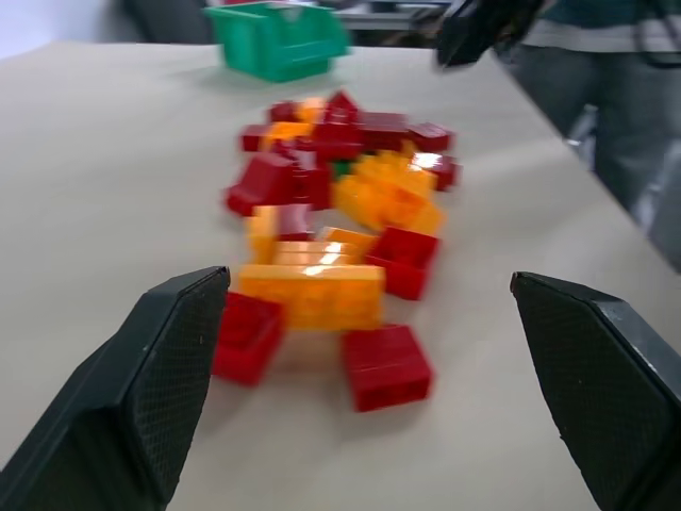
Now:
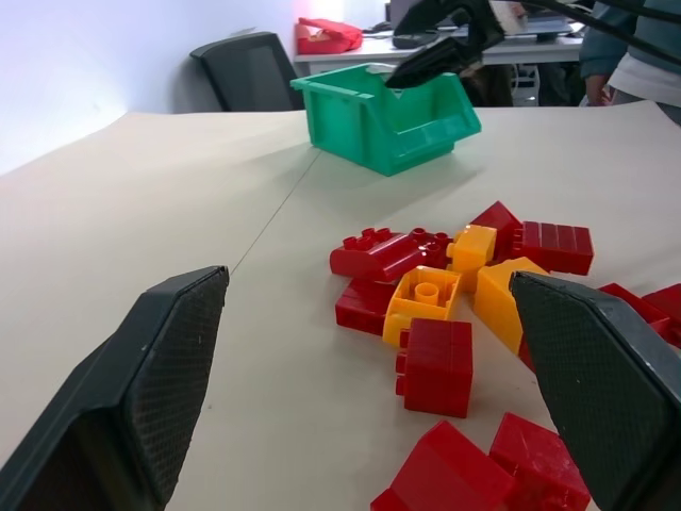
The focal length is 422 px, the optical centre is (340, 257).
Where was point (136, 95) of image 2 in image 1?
[60, 23]
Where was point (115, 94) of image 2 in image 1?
[38, 19]
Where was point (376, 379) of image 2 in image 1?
hidden
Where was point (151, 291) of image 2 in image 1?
on the gripper
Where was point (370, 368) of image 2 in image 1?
hidden
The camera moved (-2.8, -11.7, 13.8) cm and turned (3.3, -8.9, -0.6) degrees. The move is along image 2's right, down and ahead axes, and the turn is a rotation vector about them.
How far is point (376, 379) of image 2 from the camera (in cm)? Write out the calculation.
In image 1: hidden, so can't triangulate
Estimated depth ≈ 24.4 cm
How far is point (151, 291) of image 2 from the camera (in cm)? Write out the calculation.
In image 1: it moves with the camera, so can't triangulate
Estimated depth ≈ 7.6 cm
